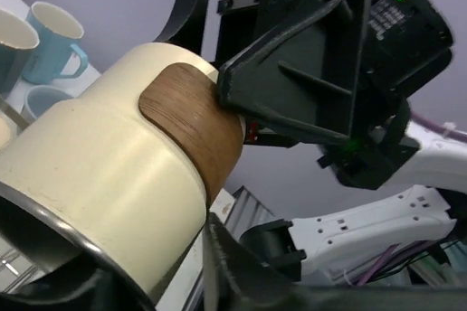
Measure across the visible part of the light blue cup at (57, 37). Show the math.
Actual size ≈ 11.4 cm
Opposite edges: (55, 78), (59, 7)
Apparent size = √((59 - 55)² + (78 - 7)²) = 71 px
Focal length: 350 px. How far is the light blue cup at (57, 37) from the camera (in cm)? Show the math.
Distance = focal length × actual size / apparent size = 350 × 11.4 / 71 = 56.2 cm
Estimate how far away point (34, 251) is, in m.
0.15
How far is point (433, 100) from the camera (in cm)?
60.6
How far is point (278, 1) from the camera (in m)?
0.19
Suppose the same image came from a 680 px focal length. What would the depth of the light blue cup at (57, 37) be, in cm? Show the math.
Distance = focal length × actual size / apparent size = 680 × 11.4 / 71 = 109.2 cm
